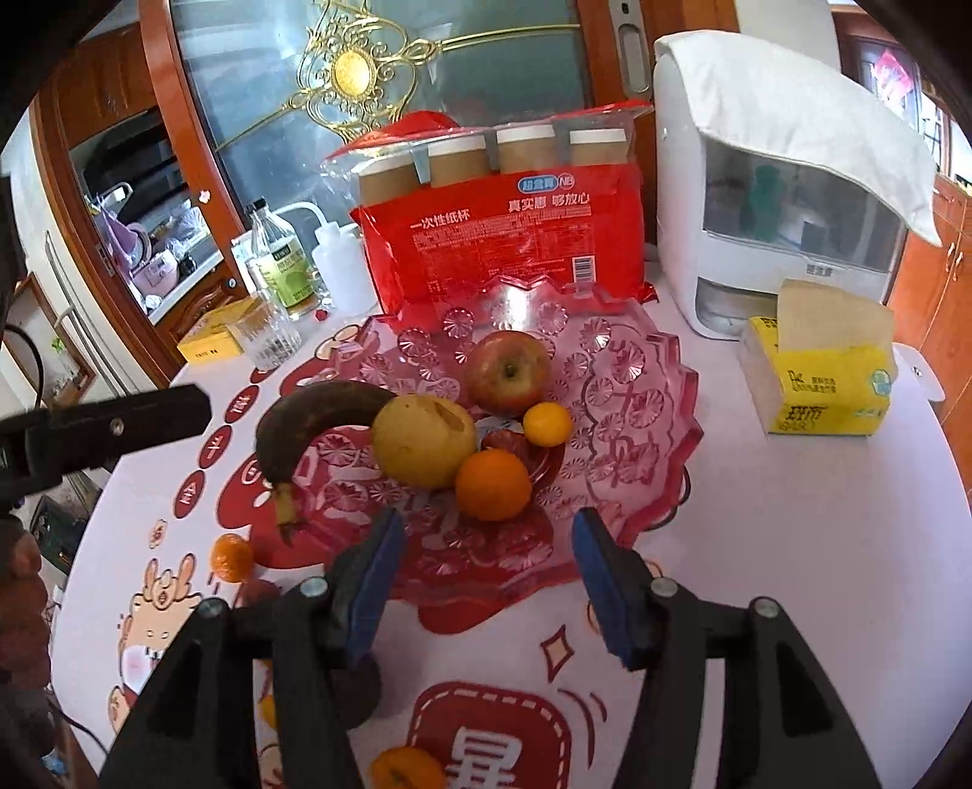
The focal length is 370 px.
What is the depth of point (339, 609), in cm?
7.1
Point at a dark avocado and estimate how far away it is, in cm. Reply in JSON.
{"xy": [359, 686], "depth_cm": 14.6}
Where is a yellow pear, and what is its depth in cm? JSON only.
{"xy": [423, 439], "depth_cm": 21.2}
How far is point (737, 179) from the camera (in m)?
0.189
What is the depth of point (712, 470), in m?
0.230
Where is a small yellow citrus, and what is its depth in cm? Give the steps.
Location: (547, 425)
Opposite edges: (522, 424), (573, 424)
Span in the image = 573 - 522 = 51 px
Actual span ≈ 3.5 cm
Distance from the camera = focal length * actual span / span in the image = 370 * 3.5 / 51 = 25.4 cm
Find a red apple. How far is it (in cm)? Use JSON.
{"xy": [508, 372], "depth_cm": 25.7}
